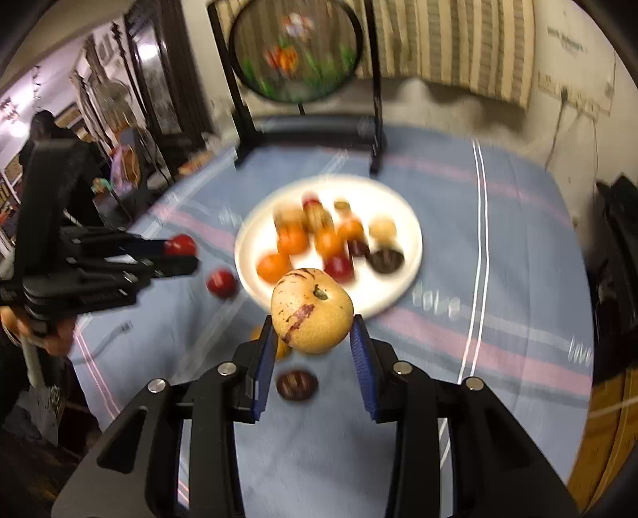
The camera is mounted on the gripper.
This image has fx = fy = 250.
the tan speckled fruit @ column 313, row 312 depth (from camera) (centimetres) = 10
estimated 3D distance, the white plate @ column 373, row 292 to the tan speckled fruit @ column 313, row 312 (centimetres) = 20
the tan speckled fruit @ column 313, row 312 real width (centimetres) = 4
